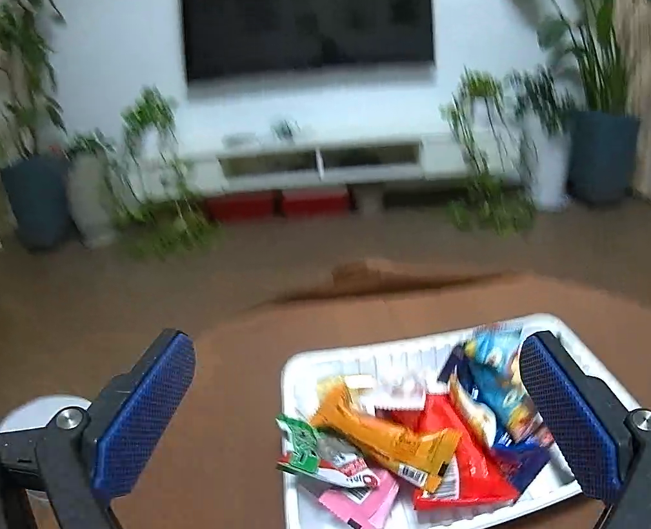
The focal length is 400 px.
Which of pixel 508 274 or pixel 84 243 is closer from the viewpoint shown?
pixel 508 274

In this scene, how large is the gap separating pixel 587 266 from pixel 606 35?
135.7 centimetres

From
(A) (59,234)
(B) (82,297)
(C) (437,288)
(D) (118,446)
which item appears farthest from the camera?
(A) (59,234)

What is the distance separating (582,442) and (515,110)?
2.204m

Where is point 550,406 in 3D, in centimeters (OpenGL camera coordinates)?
(5.6, -3.8, -8.6)

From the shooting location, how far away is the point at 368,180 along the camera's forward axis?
76.97 inches

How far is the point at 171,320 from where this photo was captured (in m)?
1.349

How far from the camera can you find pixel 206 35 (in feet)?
5.930

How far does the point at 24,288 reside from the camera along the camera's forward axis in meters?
1.602

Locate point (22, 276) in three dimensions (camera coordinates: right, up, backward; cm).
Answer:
(-165.7, -11.6, -172.4)

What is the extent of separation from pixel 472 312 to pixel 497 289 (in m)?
0.060

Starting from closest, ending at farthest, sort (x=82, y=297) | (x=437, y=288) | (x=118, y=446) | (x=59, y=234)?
(x=118, y=446)
(x=437, y=288)
(x=82, y=297)
(x=59, y=234)

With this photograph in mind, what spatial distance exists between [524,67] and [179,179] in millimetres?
2011

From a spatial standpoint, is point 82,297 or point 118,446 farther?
point 82,297

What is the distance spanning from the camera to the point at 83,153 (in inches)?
70.59

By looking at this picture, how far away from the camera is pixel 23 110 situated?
1685 mm

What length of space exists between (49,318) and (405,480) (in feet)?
5.453

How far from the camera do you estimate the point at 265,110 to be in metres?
2.006

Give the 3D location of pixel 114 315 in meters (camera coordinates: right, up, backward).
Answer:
(-0.820, -0.213, -1.394)

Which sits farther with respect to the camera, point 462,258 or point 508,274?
point 462,258

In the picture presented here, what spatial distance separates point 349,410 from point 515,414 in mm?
115

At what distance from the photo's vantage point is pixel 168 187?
6.265ft

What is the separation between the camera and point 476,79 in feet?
5.758
